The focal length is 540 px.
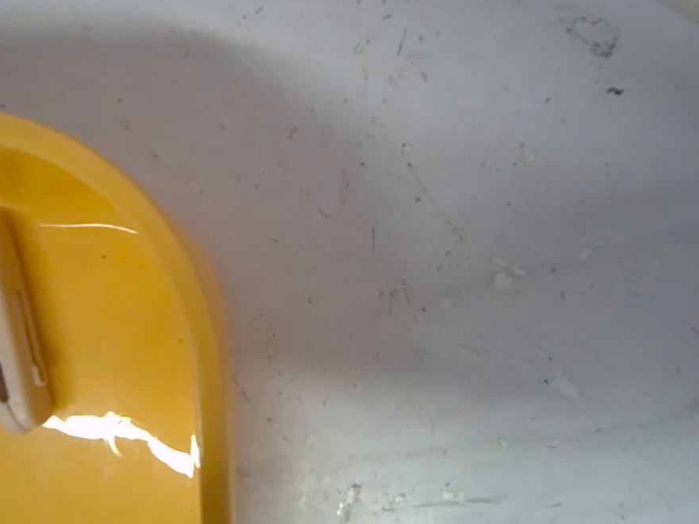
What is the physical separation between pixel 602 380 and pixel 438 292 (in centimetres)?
5.6

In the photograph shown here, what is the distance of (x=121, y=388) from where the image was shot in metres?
0.161

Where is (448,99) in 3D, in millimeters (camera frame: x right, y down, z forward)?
(29, -45, 162)

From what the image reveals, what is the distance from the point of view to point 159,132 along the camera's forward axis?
16.1 cm

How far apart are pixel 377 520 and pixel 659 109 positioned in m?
0.143

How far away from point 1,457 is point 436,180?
0.158 m

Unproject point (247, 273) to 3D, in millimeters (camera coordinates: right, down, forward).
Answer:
(-31, 4, 163)

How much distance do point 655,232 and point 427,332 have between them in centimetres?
7.3

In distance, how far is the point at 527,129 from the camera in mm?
163

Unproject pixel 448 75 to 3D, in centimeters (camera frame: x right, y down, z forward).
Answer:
(2.9, -5.1, 16.2)

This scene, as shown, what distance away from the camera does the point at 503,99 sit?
0.163 meters

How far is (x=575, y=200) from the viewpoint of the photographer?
164 mm

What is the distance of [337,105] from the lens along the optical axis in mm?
161

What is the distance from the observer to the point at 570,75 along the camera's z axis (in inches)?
6.41

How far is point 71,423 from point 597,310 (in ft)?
0.542

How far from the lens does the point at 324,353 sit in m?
0.164

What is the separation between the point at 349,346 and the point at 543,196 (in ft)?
0.235

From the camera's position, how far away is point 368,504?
166mm
